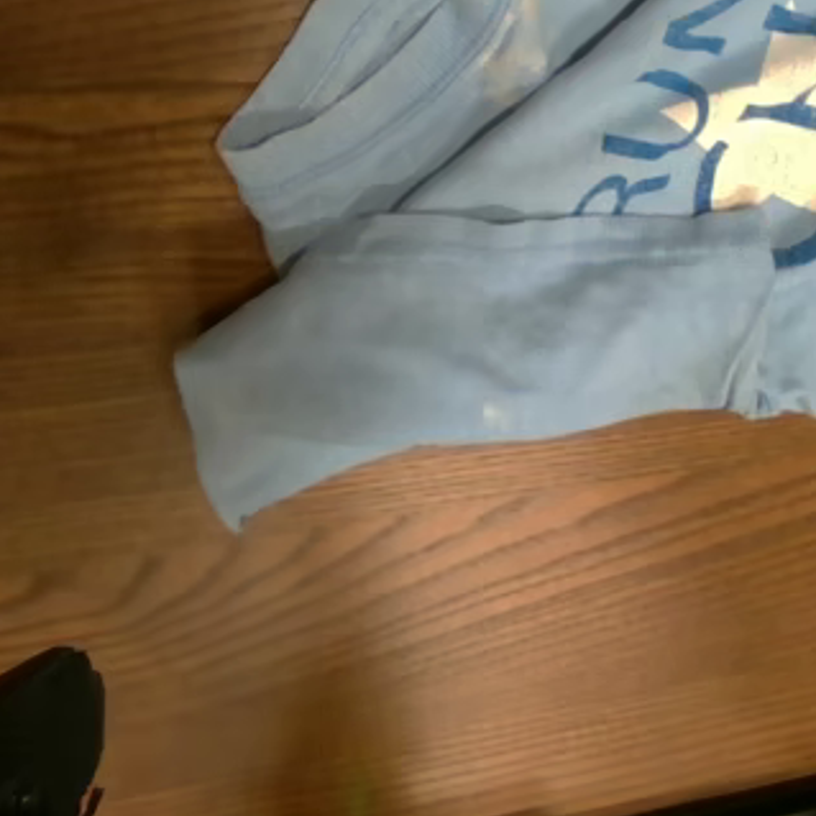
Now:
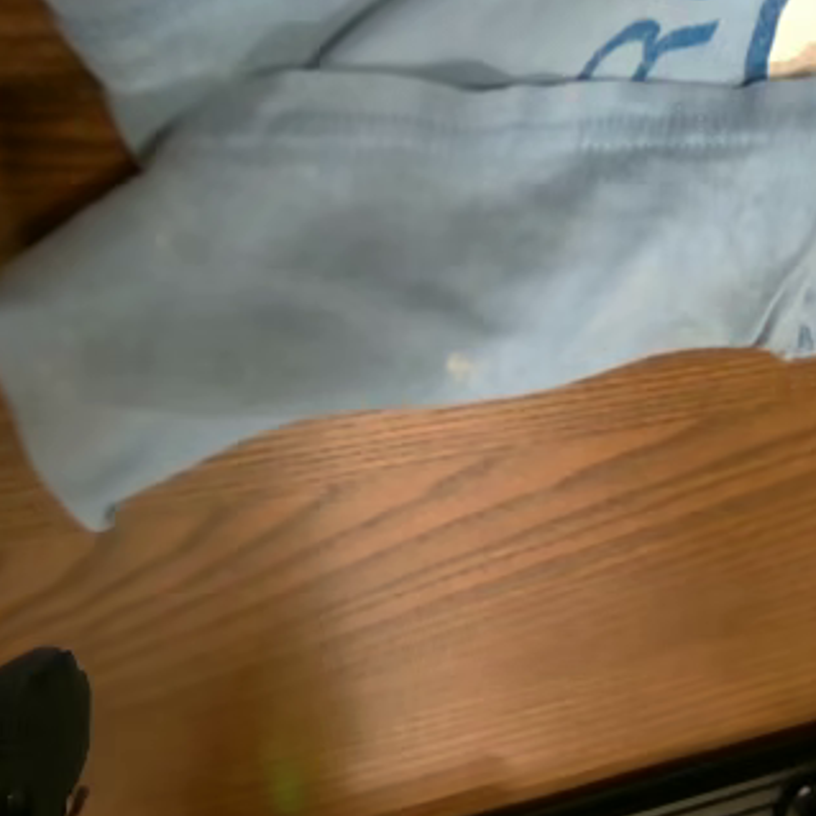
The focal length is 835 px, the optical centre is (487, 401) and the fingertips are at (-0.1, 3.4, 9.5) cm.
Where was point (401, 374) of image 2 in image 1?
[451, 418]
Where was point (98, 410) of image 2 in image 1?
[248, 435]
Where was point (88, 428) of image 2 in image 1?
[240, 450]
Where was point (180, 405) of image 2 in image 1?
[300, 432]
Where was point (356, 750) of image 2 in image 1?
[418, 759]
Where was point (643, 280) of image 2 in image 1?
[627, 354]
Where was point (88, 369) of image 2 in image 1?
[245, 406]
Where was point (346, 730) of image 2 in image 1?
[409, 738]
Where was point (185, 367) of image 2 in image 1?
[305, 406]
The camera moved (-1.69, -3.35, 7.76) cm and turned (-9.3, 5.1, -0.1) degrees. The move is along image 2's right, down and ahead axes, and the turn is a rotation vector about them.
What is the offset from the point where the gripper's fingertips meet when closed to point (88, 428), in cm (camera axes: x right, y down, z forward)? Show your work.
Match in image 1: (240, 450)
Lens distortion: small
Corrected for the turn = (240, 450) rotated by (9.3, -5.1, 0.1) degrees = (156, 313)
Shift in y = 313 - 428 = -115 px
Pixels from centre = 313 - 401 = -88 px
Depth = (focal length * move down - pixels from centre * move ahead) / shift = (835 * (-3.35) - (-88) * 7.76) / (-115) = (-2797.25 - (-682.88)) / (-115) = -2114.37 / (-115) = 18.4 cm
Right of the camera = (x - centre x) * depth / focal length = (88 - 487) * 18.4 / 835 = -8.8 cm
Down from the camera = (y - centre y) * depth / focal length = (428 - 401) * 18.4 / 835 = 0.6 cm
Offset = (right, down, depth) - fingertips = (-8.8, 0.6, 18.4) - (-0.1, 3.4, 9.5) = (-8.7, -2.8, 8.9) cm
Between the fingers? no
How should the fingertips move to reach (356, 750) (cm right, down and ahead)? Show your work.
Match in image 1: (418, 759)
Lens distortion: small
Corrected for the turn = (418, 759) rotated by (9.3, -5.1, 0.1) degrees = (348, 610)
Shift in y = 610 - 750 = -140 px
Pixels from centre = 610 - 401 = 209 px
Depth = (focal length * move down - pixels from centre * move ahead) / shift = (835 * (-3.35) - 209 * 7.76) / (-140) = (-2797.25 - 1621.84) / (-140) = -4419.09 / (-140) = 31.6 cm
Right of the camera = (x - centre x) * depth / focal length = (356 - 487) * 31.6 / 835 = -5.0 cm
Down from the camera = (y - centre y) * depth / focal length = (750 - 401) * 31.6 / 835 = 13.2 cm
Offset = (right, down, depth) - fingertips = (-5.0, 13.2, 31.6) - (-0.1, 3.4, 9.5) = (-4.9, 9.8, 22.1) cm
Between the fingers? no
